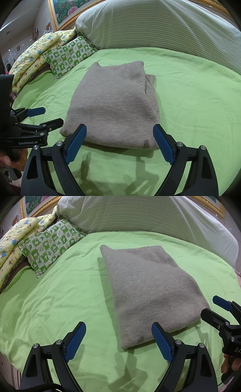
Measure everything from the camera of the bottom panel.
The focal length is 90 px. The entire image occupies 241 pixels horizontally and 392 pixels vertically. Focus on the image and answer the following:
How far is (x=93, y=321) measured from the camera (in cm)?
20.8

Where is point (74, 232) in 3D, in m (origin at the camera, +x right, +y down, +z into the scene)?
(-0.274, -0.396, 0.420)

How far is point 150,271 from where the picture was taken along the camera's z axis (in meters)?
0.205

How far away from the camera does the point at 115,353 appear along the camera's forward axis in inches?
6.49

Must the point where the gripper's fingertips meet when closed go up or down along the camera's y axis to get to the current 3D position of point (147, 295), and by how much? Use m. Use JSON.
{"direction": "up", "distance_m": 0.036}

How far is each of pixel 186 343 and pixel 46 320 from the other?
37.7 centimetres

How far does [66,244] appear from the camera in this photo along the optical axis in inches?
15.96

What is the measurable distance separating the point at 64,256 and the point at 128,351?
1.591 feet

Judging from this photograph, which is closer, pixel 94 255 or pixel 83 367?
pixel 83 367

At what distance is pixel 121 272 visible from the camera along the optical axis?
0.219 meters

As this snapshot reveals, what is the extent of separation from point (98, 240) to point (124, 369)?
53.5 centimetres

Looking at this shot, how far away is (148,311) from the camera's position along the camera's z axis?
16.3 centimetres

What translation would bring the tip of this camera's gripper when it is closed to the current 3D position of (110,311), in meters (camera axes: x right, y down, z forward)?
(-0.022, 0.001, 0.091)

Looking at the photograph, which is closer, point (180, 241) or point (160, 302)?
point (160, 302)

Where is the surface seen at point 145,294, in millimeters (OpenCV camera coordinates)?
(50, -4, 174)

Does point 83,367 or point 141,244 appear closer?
point 83,367

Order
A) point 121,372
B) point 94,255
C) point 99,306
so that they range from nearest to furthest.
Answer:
point 121,372, point 99,306, point 94,255

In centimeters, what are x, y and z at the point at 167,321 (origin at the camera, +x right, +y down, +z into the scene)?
(9.0, 4.6, 15.3)

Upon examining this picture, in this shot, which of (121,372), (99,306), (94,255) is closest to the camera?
(121,372)

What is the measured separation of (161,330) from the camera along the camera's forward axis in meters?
0.089

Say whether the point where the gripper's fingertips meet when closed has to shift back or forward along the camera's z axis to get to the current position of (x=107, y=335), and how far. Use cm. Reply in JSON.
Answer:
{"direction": "forward", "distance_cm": 5.8}

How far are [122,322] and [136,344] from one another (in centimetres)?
4.8

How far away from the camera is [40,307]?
0.741 feet

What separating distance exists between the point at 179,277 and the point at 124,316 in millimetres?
153

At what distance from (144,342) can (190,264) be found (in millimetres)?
351

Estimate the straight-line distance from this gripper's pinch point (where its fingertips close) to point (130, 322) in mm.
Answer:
40

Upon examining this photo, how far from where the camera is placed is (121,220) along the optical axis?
0.393 m
